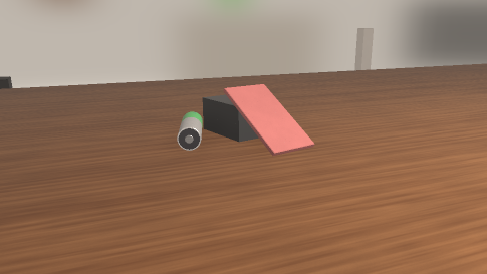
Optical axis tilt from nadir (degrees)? approx. 75 deg
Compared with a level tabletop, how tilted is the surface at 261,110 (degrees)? approx. 31 deg
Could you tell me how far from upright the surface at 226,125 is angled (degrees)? approx. 0 deg
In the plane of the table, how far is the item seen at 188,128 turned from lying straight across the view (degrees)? approx. 86 deg
